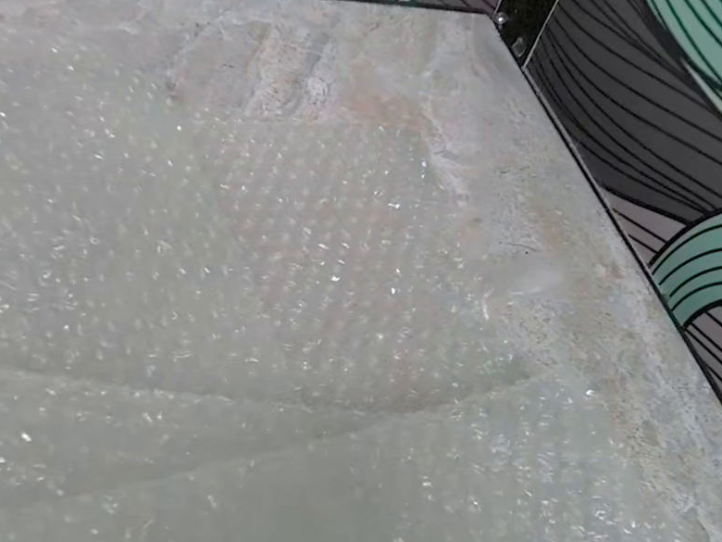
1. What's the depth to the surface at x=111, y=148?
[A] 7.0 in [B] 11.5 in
[B]
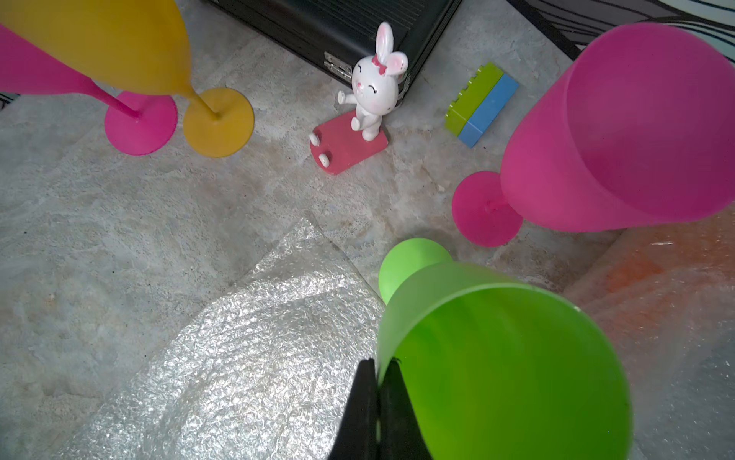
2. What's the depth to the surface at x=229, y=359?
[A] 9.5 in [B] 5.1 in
[A]
